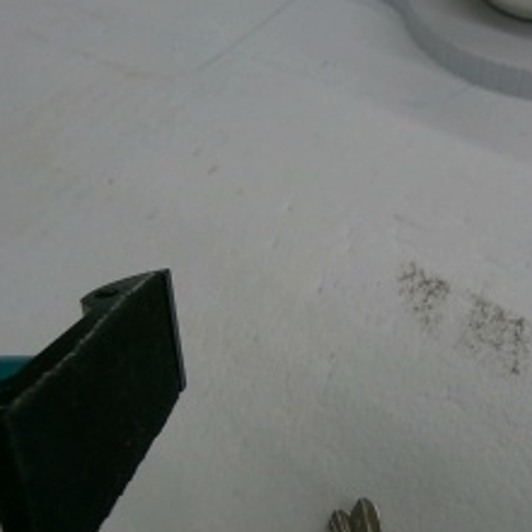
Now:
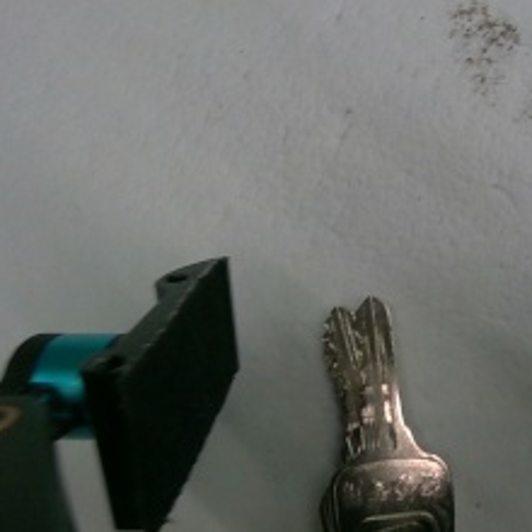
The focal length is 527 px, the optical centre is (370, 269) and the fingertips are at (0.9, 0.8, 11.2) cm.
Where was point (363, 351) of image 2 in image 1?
out of view
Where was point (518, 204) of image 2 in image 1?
[467, 409]
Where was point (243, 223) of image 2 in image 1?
[258, 451]
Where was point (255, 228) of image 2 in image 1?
[267, 454]
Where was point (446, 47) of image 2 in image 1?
[398, 301]
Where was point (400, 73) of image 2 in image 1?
[367, 324]
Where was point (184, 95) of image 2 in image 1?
[211, 357]
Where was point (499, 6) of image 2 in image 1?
[431, 268]
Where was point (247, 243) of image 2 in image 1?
[262, 467]
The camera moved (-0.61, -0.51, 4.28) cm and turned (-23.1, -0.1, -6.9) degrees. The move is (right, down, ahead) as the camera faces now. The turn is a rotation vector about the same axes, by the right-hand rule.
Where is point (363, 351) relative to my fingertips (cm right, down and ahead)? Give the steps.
Same point in image 1: out of view, so can't triangulate
Depth ≈ 11.1 cm
Right of the camera = (x - centre x) · depth / focal length = (363 - 370) · 11.1 / 527 = -0.1 cm
Down from the camera = (y - centre y) · depth / focal length = (351 - 269) · 11.1 / 527 = 1.7 cm
Offset = (right, down, depth) - fingertips = (-0.1, 1.7, 11.1) - (0.9, 0.8, 11.2) = (-1.0, 0.9, -0.1) cm
If I closed now, would that point be between the fingertips? yes
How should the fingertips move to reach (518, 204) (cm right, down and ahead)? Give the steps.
Same point in image 1: (467, 409)
Lens distortion: small
Corrected for the turn = (467, 409) rotated by (23.1, 0.1, 6.9) degrees = (461, 204)
Parallax in x = 461 - 518 = -57 px
Pixels from centre = 461 - 370 = 91 px
Depth = (focal length · move right - pixels from centre · move ahead) / parallax = (527 · (-0.61) - 91 · 4.28) / (-57) = (-321.47 - 389.48) / (-57) = -710.95 / (-57) = 12.5 cm
Right of the camera = (x - centre x) · depth / focal length = (518 - 370) · 12.5 / 527 = 3.5 cm
Down from the camera = (y - centre y) · depth / focal length = (204 - 269) · 12.5 / 527 = -1.5 cm
Offset = (right, down, depth) - fingertips = (3.5, -1.5, 12.5) - (0.9, 0.8, 11.2) = (2.6, -2.3, 1.3) cm
If I closed now, would that point be between the fingertips? no
